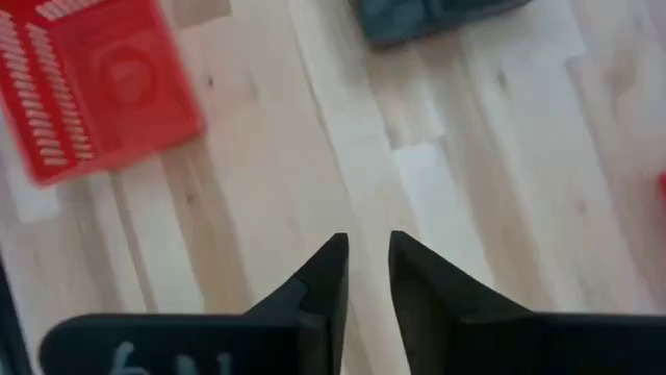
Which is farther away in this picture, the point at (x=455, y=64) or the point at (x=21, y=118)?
point at (x=455, y=64)

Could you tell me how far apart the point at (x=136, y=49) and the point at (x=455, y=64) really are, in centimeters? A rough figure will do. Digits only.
26

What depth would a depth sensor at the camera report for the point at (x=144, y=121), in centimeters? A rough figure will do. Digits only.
27

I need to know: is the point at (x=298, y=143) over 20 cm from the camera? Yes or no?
yes

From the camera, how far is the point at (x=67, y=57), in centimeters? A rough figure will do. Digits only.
27

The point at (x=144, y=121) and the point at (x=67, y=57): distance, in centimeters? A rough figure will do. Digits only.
8

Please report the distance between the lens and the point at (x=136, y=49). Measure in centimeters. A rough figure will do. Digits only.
27

